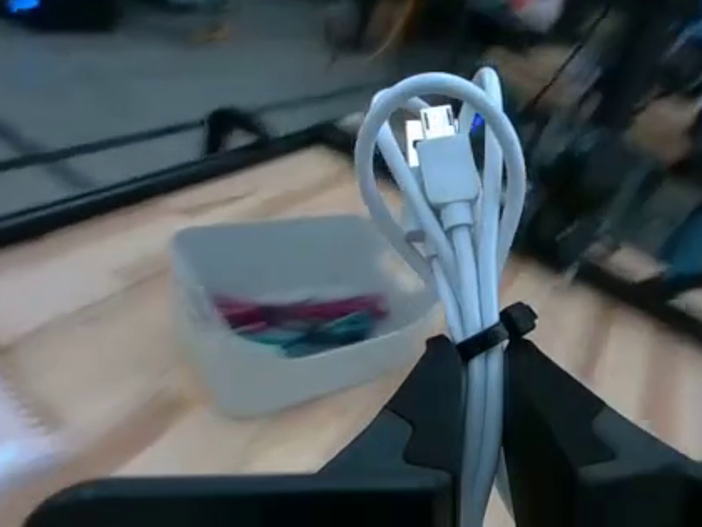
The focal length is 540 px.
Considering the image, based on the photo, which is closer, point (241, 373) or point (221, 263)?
point (241, 373)

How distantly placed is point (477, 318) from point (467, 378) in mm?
12

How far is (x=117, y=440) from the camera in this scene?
368 millimetres

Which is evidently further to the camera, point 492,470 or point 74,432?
point 74,432

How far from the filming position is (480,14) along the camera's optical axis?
373.6 cm

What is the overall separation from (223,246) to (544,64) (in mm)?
1866

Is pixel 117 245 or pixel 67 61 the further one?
pixel 67 61

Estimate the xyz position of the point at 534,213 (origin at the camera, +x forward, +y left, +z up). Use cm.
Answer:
(71.3, -24.9, 6.8)

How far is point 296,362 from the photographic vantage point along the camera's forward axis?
37.6 cm

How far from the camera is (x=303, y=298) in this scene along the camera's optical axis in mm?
522

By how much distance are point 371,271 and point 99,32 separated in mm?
3423

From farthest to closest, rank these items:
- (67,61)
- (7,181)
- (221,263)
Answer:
1. (67,61)
2. (7,181)
3. (221,263)

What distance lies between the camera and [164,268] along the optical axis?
0.519 metres

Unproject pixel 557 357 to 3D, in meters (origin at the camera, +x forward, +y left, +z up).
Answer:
(0.555, -0.221, -0.100)

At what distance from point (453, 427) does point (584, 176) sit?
2.112 feet

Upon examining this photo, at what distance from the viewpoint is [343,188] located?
74.0 centimetres

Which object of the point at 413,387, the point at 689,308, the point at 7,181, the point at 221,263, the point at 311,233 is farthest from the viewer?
the point at 7,181

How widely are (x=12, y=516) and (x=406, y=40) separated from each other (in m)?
4.845

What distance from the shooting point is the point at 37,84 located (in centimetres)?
260.6

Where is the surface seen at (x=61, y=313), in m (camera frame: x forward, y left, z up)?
(0.444, 0.220, -0.039)

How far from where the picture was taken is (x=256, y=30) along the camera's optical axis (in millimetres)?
4273

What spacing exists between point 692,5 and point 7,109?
2528mm

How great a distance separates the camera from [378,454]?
62mm
